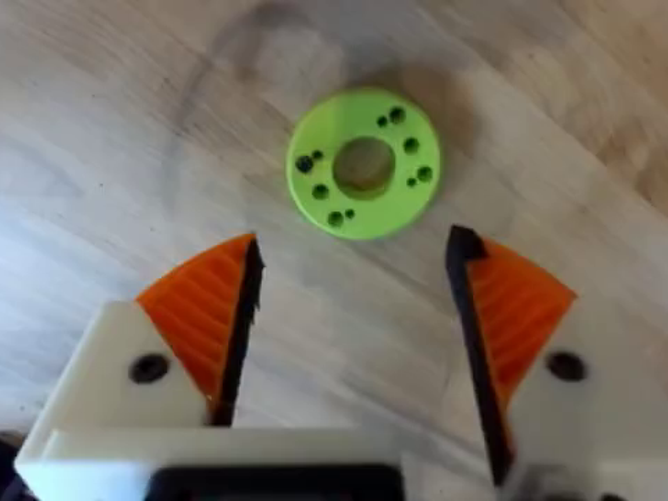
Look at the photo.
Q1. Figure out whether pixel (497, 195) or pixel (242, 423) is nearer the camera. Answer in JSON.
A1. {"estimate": "pixel (497, 195)"}

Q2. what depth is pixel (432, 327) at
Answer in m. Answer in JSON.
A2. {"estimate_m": 0.351}

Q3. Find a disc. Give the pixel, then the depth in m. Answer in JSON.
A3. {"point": [363, 162], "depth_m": 0.301}

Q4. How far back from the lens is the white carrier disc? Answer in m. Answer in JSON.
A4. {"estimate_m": null}

